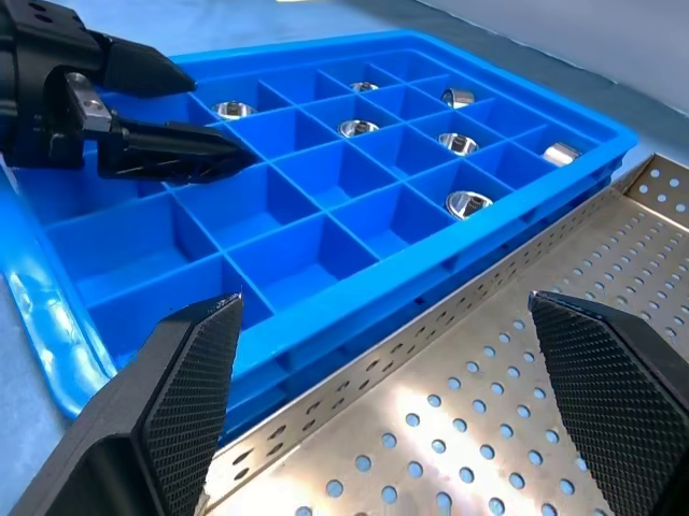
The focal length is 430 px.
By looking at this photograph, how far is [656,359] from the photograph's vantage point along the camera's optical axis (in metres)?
0.07

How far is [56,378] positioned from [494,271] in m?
0.19

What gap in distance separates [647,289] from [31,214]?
13.62 inches

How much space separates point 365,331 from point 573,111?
25.3cm

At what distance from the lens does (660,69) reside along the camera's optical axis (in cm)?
51.1

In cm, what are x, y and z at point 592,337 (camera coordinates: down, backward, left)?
(1.5, -8.0, -4.8)

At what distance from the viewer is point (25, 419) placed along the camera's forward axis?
0.542 ft

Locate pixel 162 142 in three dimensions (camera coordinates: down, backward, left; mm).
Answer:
(-53, -193, 81)

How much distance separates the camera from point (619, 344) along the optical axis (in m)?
0.07

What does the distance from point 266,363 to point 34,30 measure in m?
0.16

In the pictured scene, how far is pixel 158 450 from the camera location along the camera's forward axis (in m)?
0.06

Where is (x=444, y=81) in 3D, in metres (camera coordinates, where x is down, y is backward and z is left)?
(-0.154, -0.366, -0.091)

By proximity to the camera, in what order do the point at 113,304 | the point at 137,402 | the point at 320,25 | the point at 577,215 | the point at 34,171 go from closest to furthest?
the point at 137,402
the point at 113,304
the point at 34,171
the point at 577,215
the point at 320,25

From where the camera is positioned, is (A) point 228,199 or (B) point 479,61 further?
(B) point 479,61

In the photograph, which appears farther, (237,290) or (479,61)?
(479,61)

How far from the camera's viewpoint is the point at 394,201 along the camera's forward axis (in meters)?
0.25

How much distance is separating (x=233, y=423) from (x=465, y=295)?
0.12 metres

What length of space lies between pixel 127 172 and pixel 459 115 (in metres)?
0.24

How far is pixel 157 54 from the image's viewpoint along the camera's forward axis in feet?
0.79

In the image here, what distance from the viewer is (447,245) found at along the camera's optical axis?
0.622 ft

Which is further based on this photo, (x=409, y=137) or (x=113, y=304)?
(x=409, y=137)

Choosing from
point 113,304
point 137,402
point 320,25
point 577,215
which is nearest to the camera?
point 137,402

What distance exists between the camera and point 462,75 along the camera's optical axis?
35.8 cm
